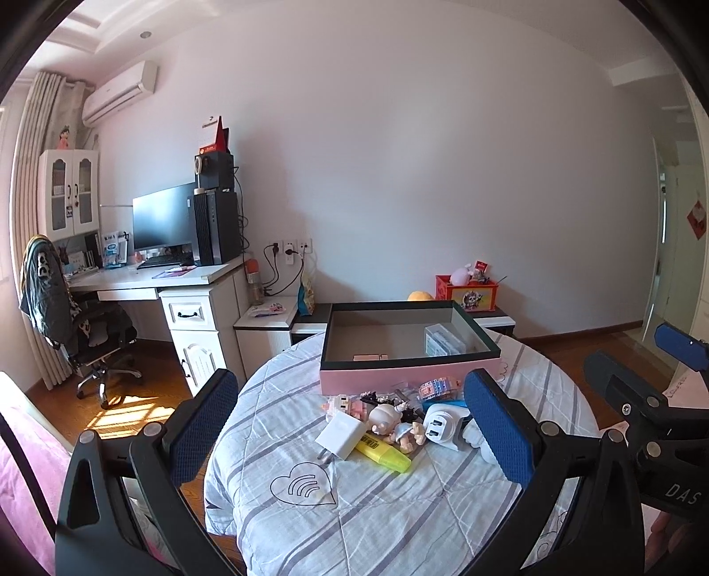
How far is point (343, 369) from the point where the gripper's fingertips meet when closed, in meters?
0.256

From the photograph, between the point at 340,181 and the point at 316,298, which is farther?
the point at 316,298

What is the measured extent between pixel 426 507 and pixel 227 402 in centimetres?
23.3

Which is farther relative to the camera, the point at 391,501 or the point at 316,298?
the point at 316,298

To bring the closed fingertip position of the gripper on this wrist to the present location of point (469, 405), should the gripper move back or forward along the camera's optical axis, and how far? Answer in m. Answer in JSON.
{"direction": "back", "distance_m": 0.032}

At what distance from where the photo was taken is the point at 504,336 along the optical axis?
0.515 m

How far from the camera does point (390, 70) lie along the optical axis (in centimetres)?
122.7

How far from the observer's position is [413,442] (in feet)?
0.942

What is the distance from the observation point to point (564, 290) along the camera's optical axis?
1.595 metres

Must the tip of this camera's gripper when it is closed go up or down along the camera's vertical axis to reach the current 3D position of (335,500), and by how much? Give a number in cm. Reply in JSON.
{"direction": "down", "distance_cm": 17.2}

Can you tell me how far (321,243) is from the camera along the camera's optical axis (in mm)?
1540

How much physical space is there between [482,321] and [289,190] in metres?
1.281

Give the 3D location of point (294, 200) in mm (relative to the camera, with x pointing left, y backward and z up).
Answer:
(308, -1469, 522)

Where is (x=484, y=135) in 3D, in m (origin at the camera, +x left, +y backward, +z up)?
(-0.835, -1.331, 0.963)

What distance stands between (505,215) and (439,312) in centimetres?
128.3

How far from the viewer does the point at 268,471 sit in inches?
9.69

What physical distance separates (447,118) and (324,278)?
123.3 centimetres

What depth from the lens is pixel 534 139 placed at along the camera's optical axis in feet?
4.276

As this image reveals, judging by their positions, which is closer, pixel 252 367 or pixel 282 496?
pixel 282 496

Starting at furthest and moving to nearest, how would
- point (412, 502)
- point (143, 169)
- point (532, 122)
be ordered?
point (143, 169), point (532, 122), point (412, 502)

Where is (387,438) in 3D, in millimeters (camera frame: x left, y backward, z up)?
(-46, -289, -174)

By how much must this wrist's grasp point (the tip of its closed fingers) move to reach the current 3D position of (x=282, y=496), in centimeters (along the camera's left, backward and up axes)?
(6.7, -8.5, -17.4)

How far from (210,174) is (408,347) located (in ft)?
4.118

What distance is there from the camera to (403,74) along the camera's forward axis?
123.4 cm

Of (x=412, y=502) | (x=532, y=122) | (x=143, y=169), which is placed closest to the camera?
(x=412, y=502)

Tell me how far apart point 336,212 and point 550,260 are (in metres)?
1.506

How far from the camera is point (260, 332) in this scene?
4.202 ft
